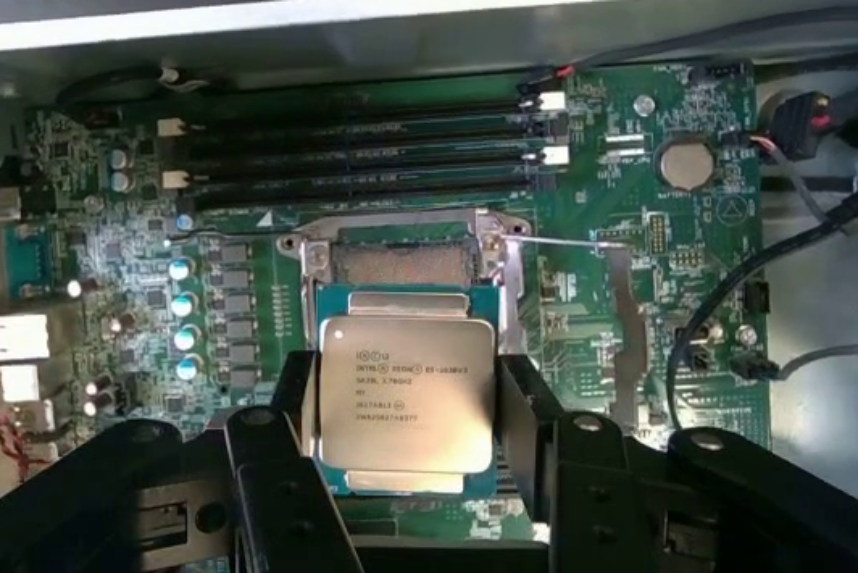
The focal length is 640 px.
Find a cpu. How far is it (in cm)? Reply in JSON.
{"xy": [405, 396], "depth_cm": 14.1}
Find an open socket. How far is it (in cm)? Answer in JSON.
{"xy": [400, 259], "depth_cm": 25.5}
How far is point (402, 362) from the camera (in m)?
0.14
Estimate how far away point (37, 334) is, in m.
0.24
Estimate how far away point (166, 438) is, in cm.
10.0
